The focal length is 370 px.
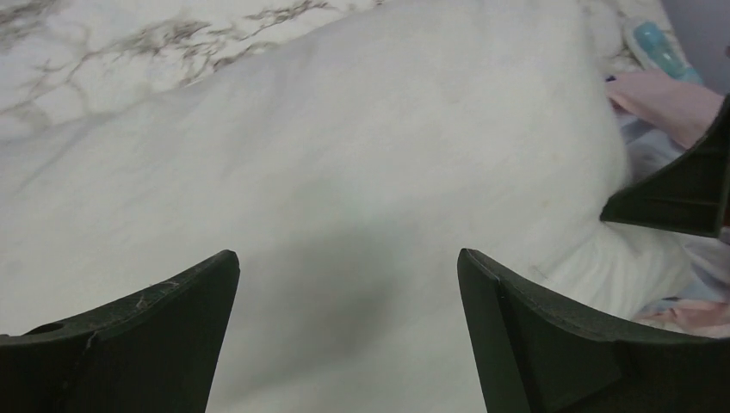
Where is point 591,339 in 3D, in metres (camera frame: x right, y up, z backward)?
(0.039, -0.022, -0.064)

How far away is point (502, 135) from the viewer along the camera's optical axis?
0.234 m

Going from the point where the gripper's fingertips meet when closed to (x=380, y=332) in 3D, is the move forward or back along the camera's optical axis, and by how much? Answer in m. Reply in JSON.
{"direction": "forward", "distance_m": 0.059}

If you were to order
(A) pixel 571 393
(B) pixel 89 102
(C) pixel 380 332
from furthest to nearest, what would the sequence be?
(B) pixel 89 102
(C) pixel 380 332
(A) pixel 571 393

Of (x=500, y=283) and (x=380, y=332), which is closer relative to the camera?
(x=500, y=283)

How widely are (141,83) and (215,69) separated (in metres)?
0.079

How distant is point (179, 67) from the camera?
0.414m

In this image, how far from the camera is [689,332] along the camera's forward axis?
0.438 m

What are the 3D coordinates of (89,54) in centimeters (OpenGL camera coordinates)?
(-30.1, 16.8, -39.6)

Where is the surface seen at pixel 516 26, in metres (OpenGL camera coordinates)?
(0.098, 0.122, -0.245)

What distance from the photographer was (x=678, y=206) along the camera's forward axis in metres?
0.280

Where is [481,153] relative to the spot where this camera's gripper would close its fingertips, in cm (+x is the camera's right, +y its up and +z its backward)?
(7.7, 5.4, -8.1)

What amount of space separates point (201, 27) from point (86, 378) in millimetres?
456

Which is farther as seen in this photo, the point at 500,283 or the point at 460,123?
the point at 460,123

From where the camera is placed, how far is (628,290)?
11.75 inches

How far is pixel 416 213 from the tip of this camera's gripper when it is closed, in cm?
8.0

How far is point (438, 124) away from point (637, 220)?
0.196 meters

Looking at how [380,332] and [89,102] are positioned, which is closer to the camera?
[380,332]

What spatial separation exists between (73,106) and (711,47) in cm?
86.3

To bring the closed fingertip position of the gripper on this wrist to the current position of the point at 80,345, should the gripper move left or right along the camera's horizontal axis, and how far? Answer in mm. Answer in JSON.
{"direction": "left", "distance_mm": 43}

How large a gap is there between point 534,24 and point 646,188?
0.159 metres

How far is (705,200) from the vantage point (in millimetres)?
270

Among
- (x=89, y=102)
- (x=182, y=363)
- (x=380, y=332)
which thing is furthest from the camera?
(x=89, y=102)

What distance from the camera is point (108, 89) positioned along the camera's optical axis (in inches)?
15.55

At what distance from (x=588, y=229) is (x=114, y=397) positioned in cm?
29.9

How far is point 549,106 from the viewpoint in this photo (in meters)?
0.245

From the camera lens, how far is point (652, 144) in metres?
0.450
